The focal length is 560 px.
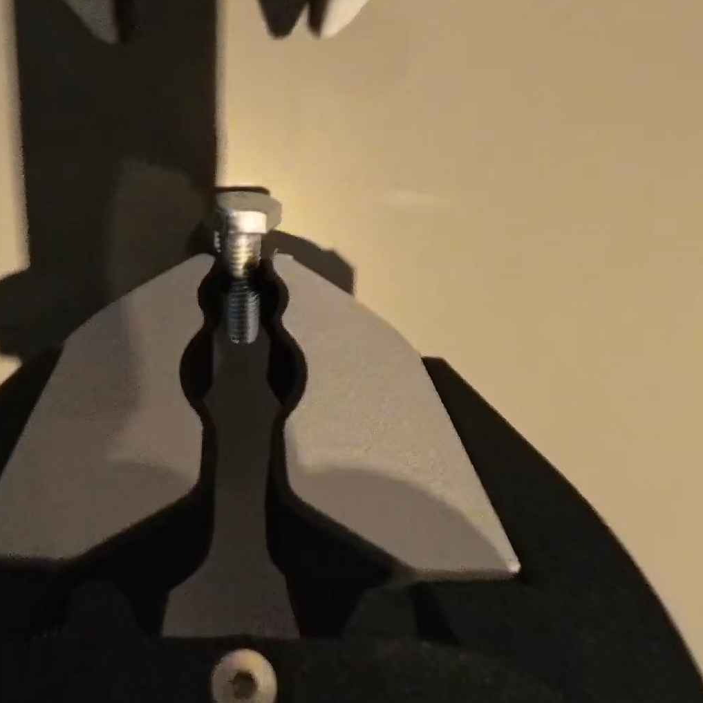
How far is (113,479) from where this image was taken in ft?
0.224

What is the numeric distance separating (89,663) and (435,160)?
13.8 cm

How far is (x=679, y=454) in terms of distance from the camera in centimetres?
21.0

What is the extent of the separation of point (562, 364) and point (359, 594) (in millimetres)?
131

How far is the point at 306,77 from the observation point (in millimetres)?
135

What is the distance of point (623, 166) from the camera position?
0.171 m

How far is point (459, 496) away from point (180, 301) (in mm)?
57

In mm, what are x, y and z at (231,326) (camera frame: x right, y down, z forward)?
(-30, -7, 135)

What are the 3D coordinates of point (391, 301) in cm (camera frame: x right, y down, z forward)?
(1.0, -1.5, 16.1)

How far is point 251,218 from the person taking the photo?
123mm

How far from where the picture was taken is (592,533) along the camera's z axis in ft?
0.247

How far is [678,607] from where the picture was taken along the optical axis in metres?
0.231

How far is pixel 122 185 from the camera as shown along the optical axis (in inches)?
5.01

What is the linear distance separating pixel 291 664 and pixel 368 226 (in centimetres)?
11.7

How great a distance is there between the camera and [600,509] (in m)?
0.207

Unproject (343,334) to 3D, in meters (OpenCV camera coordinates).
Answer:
(-0.002, -0.004, 0.098)
